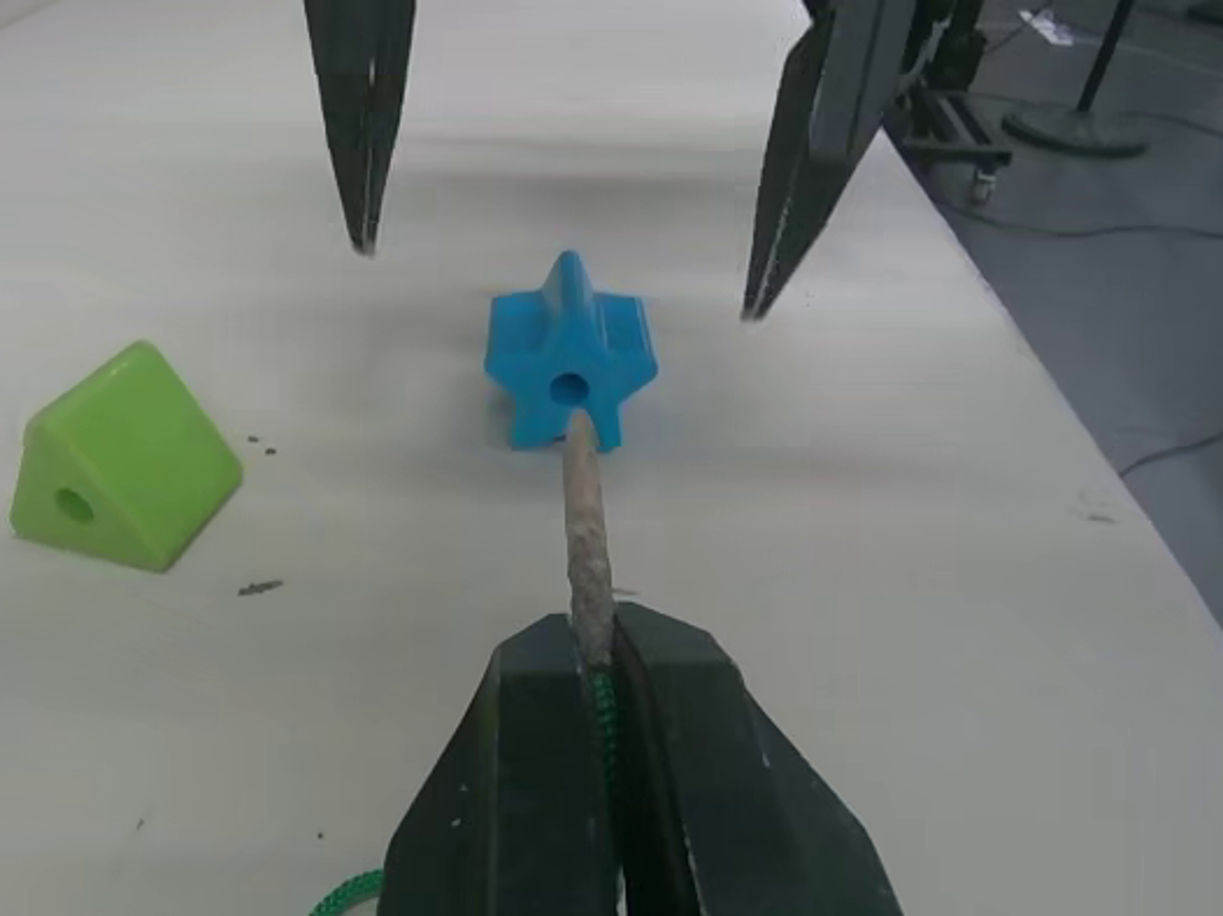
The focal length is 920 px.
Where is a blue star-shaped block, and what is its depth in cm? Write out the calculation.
Location: (570, 347)
Opposite edges: (489, 348), (652, 352)
Span in the image = sqrt((652 - 489)^2 + (352 - 348)^2) = 163 px
True span ≈ 3.2 cm
Depth = focal length * true span / span in the image = 920 * 3.2 / 163 = 18.1 cm
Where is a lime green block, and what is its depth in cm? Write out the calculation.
Location: (126, 463)
Opposite edges: (33, 541), (206, 414)
Span in the image = sqrt((206 - 33)^2 + (541 - 414)^2) = 215 px
True span ≈ 3.8 cm
Depth = focal length * true span / span in the image = 920 * 3.8 / 215 = 16.3 cm
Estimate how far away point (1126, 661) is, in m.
0.146
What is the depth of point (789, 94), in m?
0.155
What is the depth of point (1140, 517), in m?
0.175
